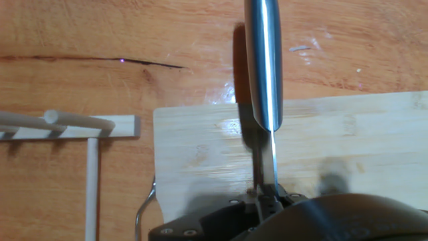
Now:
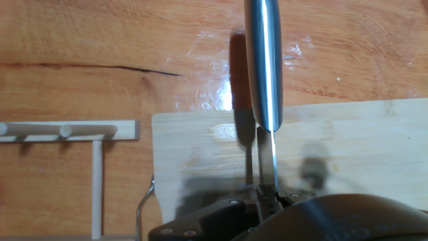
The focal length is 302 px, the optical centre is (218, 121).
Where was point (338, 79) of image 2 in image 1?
[358, 70]
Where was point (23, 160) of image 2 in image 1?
[12, 161]
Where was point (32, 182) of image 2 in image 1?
[21, 185]
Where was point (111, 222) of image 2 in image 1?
[107, 231]
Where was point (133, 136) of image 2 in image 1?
[132, 133]
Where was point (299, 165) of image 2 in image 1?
[319, 164]
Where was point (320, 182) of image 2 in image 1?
[343, 184]
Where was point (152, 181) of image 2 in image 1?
[153, 184]
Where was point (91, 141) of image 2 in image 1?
[86, 139]
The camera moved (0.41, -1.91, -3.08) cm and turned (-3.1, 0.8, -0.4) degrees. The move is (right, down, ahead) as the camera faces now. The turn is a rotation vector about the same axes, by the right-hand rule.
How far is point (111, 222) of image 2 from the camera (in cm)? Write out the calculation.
In image 1: (107, 231)
Lens distortion: small
With the camera's turn undone = (107, 231) rotated by (3.1, -0.8, 0.4) degrees = (104, 213)
Parallax in y = 213 - 222 = -9 px, too small to triangulate
Estimated depth ~ 31.3 cm
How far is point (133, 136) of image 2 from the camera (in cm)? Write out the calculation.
In image 1: (132, 133)
Lens distortion: small
With the camera's turn undone = (132, 133) rotated by (3.1, -0.8, 0.4) degrees = (127, 116)
Parallax in y = 116 - 136 = -20 px
Pixels from centre = 116 - 121 = -5 px
Depth = (focal length * move down - pixels from centre * move ahead) / parallax = (302 * (-1.91) - (-5) * (-3.08)) / (-20) = (-576.82 - 15.4) / (-20) = -592.22 / (-20) = 29.6 cm
